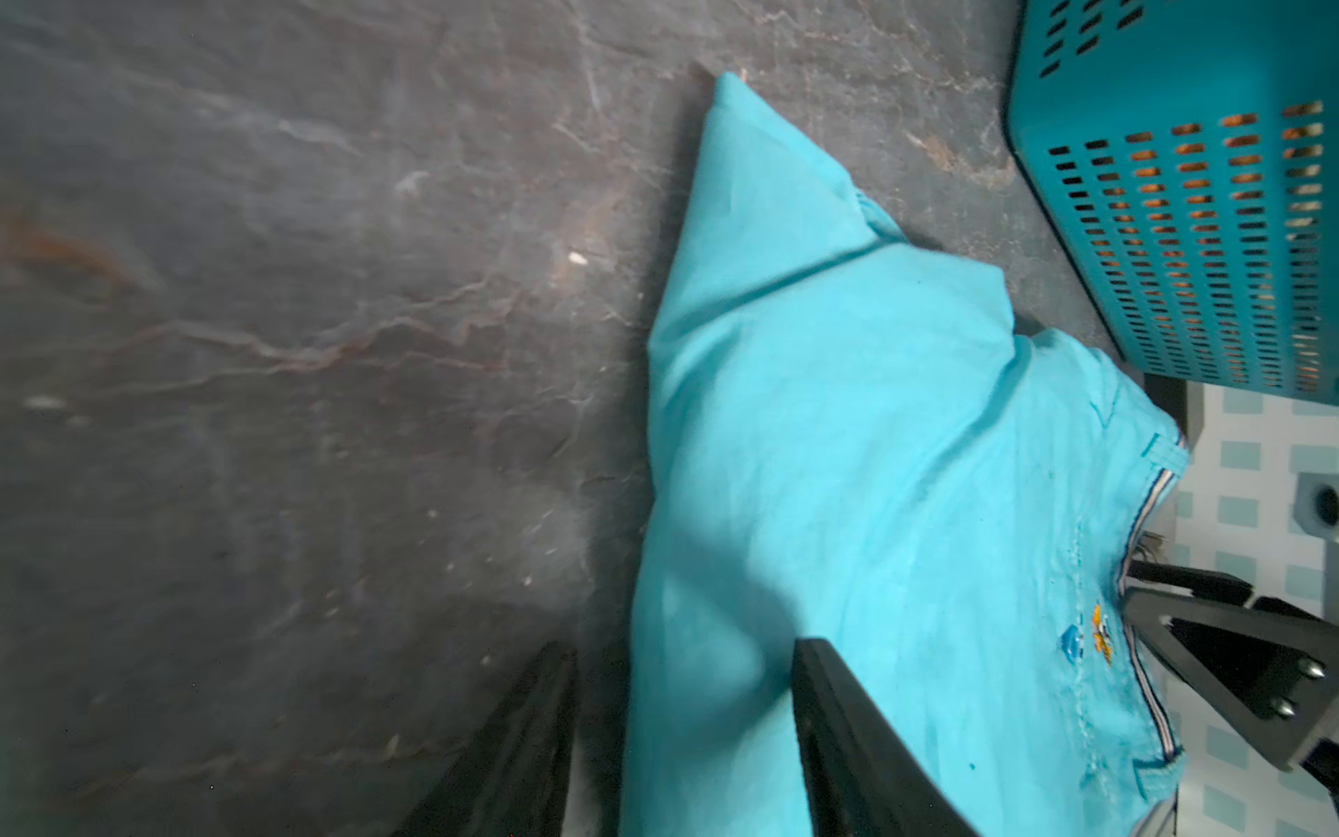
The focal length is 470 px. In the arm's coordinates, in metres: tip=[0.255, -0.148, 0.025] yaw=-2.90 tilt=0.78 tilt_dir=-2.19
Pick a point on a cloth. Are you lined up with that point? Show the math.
Cloth: at (913, 472)
Where the gripper would land if it went straight down: (675, 671)
Gap right in the picture: about 0.067 m
Gap up in the picture: about 0.034 m
Picture right, in the arm's axes = (cos(yaw), sin(yaw)) = (cos(-2.90), sin(-2.90)) = (-0.971, -0.239)
Picture up, in the arm's axes = (-sin(yaw), cos(yaw)) = (0.239, -0.971)
Move = gap right * picture right + gap up * picture up = 0.067 * (-0.971, -0.239) + 0.034 * (0.239, -0.971) = (-0.057, -0.049) m
New position = tip + move = (0.255, -0.148) + (-0.057, -0.049) = (0.198, -0.197) m
Distance to move = sqrt((-0.057)^2 + (-0.049)^2) = 0.075 m
Lined up (within 0.02 m)? 0.075 >= 0.02, so no
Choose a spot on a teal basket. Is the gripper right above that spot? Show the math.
Teal basket: at (1169, 100)
Where the gripper would land if it went straight down: (675, 671)
Gap right in the picture: about 0.193 m
Gap up in the picture: about 0.158 m
Picture right, in the arm's axes = (cos(yaw), sin(yaw)) = (cos(-2.90), sin(-2.90)) = (-0.971, -0.239)
Picture up, in the arm's axes = (-sin(yaw), cos(yaw)) = (0.239, -0.971)
Move = gap right * picture right + gap up * picture up = 0.193 * (-0.971, -0.239) + 0.158 * (0.239, -0.971) = (-0.150, -0.200) m
New position = tip + move = (0.255, -0.148) + (-0.150, -0.200) = (0.105, -0.348) m
Distance to move = sqrt((-0.150)^2 + (-0.200)^2) = 0.250 m
Lined up (within 0.02 m)? 0.250 >= 0.02, so no
